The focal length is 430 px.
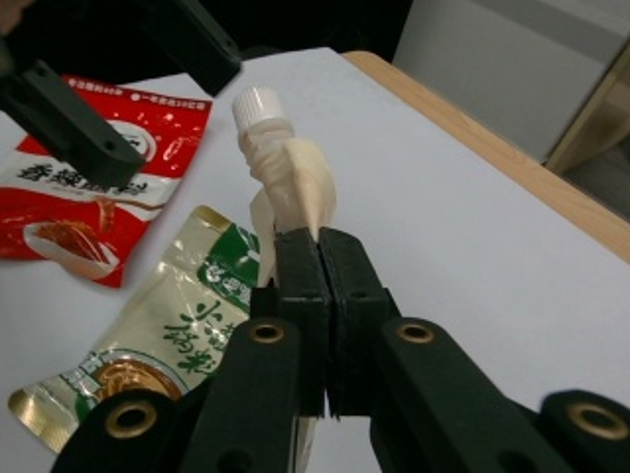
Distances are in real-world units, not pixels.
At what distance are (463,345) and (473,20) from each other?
1452mm

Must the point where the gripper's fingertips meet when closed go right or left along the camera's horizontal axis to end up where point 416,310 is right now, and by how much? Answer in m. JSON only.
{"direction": "right", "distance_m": 0.074}

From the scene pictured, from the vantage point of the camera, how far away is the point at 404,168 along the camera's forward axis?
1.421ft

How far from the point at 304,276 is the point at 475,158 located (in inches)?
16.64

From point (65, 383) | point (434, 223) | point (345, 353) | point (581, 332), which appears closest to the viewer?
point (345, 353)

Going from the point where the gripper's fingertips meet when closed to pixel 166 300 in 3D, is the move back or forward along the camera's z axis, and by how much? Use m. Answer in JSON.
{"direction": "forward", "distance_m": 0.162}

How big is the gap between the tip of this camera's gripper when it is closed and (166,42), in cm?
12.1

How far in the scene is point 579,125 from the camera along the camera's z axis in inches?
53.55

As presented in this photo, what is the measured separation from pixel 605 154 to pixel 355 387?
1999mm

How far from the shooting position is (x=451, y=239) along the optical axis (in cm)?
37.3

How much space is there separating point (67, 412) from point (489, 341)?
0.882ft

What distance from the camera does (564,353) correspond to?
1.025 ft

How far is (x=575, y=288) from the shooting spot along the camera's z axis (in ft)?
1.172

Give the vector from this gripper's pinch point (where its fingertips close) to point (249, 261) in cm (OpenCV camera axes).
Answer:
(-4.5, 1.1, 18.1)

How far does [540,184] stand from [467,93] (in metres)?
1.226

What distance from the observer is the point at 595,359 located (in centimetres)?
31.3

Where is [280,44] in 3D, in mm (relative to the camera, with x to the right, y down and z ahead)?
(-127, -697, 1544)

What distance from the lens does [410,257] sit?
0.352m

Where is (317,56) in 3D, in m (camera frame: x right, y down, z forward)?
(0.003, -0.243, 0.578)

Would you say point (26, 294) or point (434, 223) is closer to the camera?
point (26, 294)

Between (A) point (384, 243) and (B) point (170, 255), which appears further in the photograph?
(A) point (384, 243)

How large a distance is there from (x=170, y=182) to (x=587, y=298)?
1.140 ft

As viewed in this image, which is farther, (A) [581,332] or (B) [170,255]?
(A) [581,332]

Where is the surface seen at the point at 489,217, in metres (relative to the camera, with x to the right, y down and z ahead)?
(0.156, -0.017, 0.401)

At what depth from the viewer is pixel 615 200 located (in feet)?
5.026

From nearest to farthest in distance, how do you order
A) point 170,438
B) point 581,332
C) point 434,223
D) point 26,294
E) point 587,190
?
point 170,438
point 26,294
point 581,332
point 434,223
point 587,190

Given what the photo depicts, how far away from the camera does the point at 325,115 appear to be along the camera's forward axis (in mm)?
478
